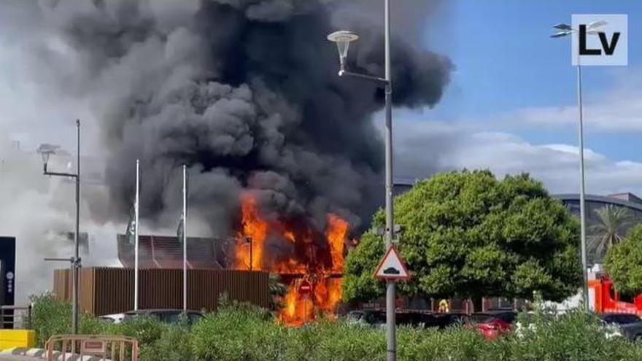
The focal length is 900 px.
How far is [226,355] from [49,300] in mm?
14295

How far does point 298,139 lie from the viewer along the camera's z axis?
65312 mm

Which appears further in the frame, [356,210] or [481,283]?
[356,210]

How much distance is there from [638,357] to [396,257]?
4.17 metres

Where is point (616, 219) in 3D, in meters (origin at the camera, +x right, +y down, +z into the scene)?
(21.81, 2.85, 66.50)

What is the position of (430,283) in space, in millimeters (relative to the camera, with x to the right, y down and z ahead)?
(4184, 3946, 34594)

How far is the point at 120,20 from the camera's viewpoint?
63.3m

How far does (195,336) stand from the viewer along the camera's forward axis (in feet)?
62.3

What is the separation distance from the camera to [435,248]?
114 ft

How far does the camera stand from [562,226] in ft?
117

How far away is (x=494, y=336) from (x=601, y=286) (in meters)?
40.2

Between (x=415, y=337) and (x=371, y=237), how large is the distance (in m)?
23.1

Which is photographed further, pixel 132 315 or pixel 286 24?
pixel 286 24

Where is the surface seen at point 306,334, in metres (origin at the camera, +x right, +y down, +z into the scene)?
(-0.27, 2.89, 16.91)

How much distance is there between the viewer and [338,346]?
15.9 metres

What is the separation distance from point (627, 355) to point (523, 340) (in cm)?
169

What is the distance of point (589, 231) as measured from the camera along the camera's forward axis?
226ft

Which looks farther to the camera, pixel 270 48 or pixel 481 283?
pixel 270 48

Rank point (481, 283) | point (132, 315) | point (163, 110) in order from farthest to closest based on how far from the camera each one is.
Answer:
1. point (163, 110)
2. point (481, 283)
3. point (132, 315)

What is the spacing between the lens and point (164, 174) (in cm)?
5941

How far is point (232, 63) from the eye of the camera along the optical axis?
6438cm

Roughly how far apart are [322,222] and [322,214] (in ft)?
1.70

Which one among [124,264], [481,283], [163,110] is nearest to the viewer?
[481,283]
